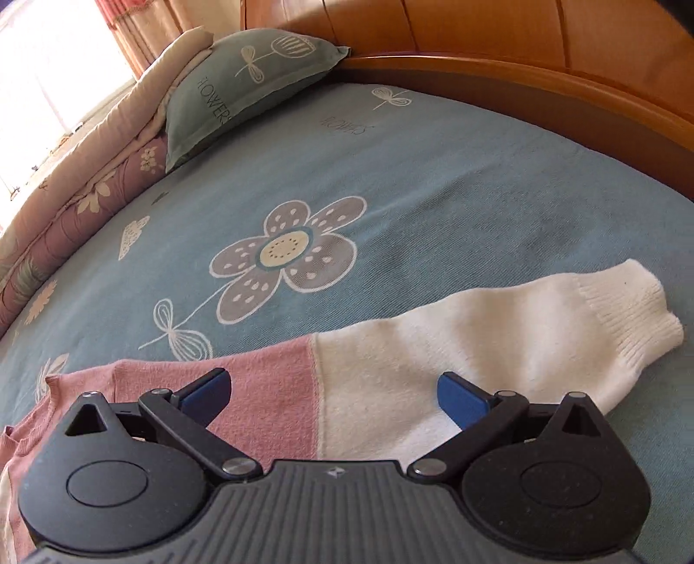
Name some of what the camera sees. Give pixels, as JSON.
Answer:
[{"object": "ribbed cuff", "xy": [628, 316]}]

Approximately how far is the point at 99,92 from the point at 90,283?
2.230 meters

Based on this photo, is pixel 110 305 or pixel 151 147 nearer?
pixel 110 305

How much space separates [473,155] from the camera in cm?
26.6

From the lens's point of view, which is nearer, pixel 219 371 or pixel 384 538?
pixel 384 538

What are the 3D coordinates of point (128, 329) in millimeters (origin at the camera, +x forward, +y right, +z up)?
(300, -226, -34)

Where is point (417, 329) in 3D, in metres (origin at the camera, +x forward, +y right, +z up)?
(0.171, 0.044, -0.017)

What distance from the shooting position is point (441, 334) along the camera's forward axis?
163 mm

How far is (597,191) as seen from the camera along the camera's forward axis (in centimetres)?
18.8

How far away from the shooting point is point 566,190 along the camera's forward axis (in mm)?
201

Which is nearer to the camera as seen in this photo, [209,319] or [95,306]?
[209,319]

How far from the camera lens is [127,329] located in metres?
0.301

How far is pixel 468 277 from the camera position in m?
0.186

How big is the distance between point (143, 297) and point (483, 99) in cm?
48.5

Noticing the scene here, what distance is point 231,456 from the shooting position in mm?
61

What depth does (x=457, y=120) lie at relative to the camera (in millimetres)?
327

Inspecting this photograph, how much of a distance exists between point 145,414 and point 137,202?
71.7cm

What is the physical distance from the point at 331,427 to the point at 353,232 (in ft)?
0.514
